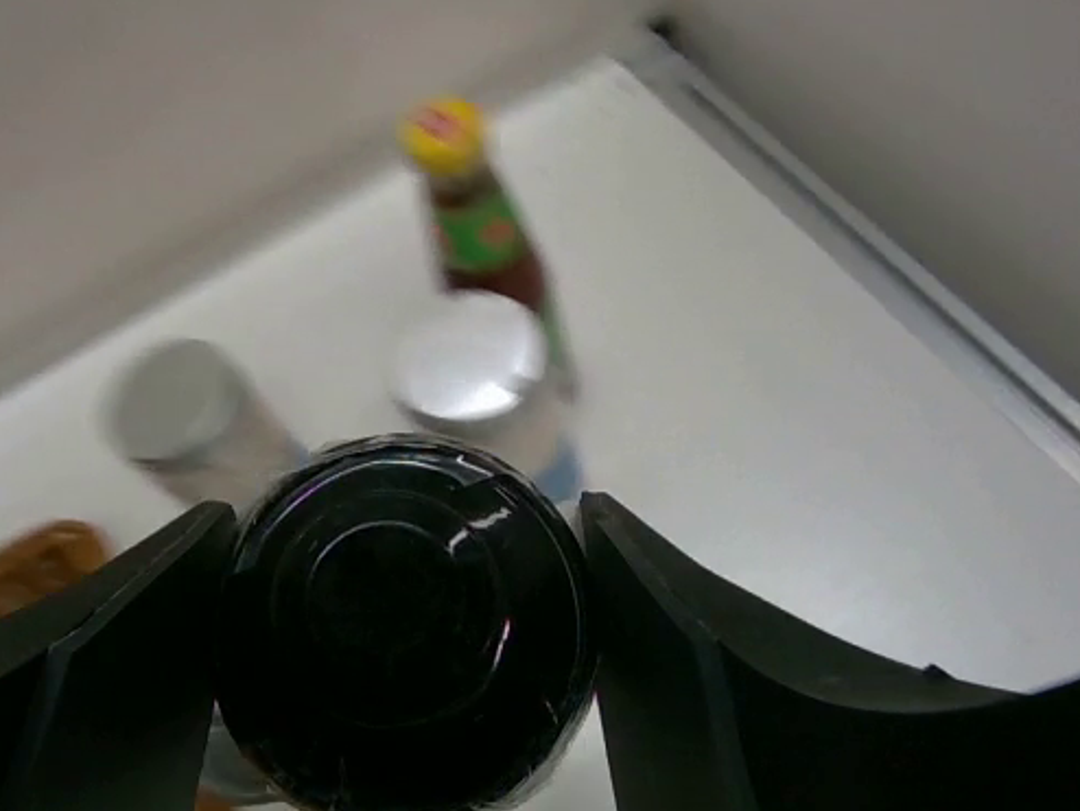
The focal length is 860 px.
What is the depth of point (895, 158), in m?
0.476
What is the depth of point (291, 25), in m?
0.518
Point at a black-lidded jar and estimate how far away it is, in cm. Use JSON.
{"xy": [409, 650], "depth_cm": 12.4}
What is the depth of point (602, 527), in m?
0.124
